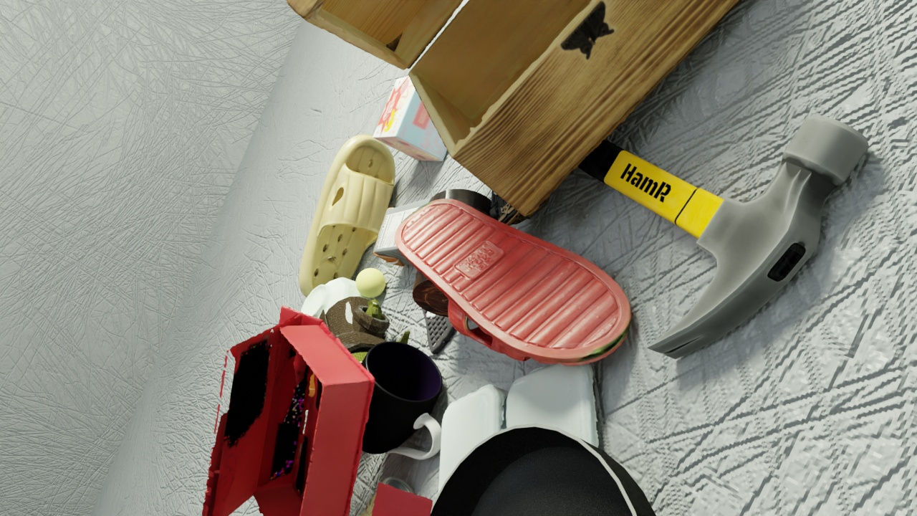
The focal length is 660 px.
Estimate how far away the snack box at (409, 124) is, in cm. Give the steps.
Endpoints: (398, 78), (440, 161)
Actual size ~ 12.8 cm
Apparent size = sqrt((440 - 398)**2 + (161 - 78)**2) = 93 px
Depth = focal length * actual size / apparent size = 660 * 12.8 / 93 = 90.8 cm
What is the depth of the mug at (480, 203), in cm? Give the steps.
Endpoints: (468, 189), (418, 306)
Actual size ~ 13.1 cm
Apparent size = sqrt((468 - 418)**2 + (306 - 189)**2) = 127 px
Depth = focal length * actual size / apparent size = 660 * 13.1 / 127 = 68.1 cm
